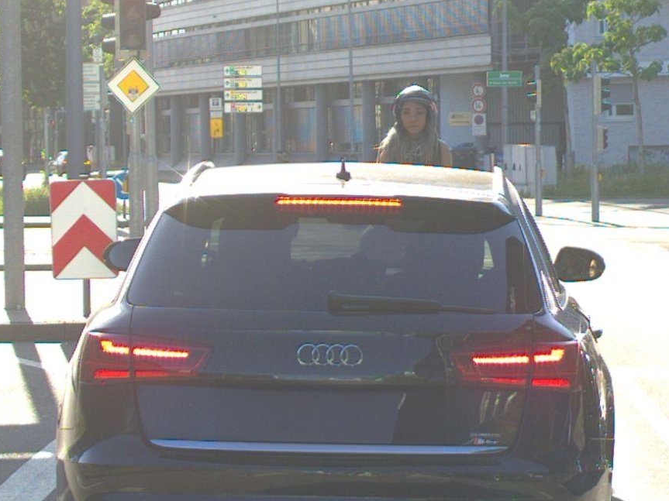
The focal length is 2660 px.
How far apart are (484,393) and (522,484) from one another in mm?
297

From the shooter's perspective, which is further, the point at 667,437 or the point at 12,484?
the point at 667,437

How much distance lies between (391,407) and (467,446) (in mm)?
260

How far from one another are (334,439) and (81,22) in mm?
67086

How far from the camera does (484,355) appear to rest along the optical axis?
8.06 m

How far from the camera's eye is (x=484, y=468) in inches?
318

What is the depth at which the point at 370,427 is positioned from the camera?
8.14 meters

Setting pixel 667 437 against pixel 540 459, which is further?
pixel 667 437

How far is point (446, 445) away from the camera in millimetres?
8066

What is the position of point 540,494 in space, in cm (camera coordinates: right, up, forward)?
(63, -74, 805)

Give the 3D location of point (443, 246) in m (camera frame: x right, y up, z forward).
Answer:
(0.35, 0.01, 8.42)

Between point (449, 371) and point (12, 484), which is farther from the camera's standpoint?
point (12, 484)

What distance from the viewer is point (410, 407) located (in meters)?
8.05

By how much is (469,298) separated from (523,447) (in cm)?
49

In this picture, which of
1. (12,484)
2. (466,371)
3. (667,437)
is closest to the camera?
(466,371)

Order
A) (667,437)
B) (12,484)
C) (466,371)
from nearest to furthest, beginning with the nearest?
(466,371) < (12,484) < (667,437)

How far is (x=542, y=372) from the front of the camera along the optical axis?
26.7 ft

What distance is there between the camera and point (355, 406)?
8.11 metres

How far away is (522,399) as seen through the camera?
811 centimetres

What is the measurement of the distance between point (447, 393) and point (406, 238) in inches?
23.8

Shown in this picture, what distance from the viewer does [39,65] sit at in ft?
244

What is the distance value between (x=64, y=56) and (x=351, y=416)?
220 ft

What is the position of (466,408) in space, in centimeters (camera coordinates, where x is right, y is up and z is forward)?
(40, -47, 803)
